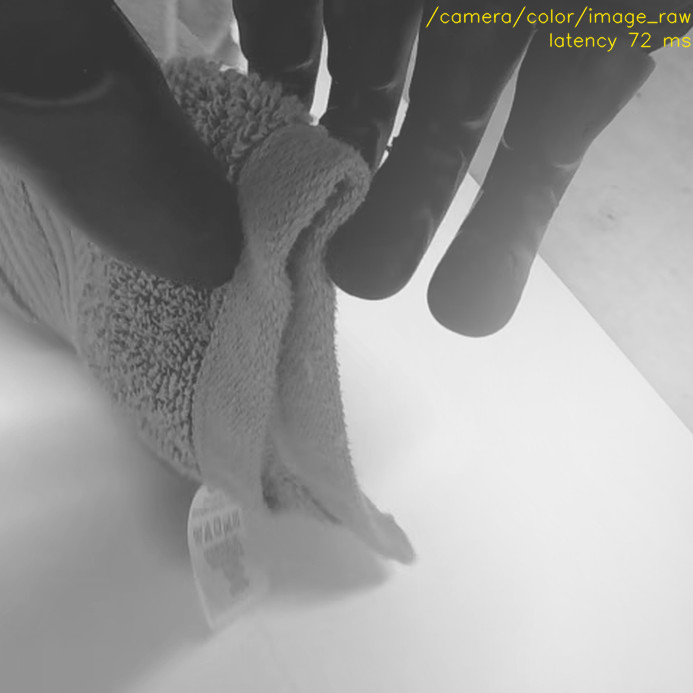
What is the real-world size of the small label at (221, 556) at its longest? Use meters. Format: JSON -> {"answer_m": 0.045}
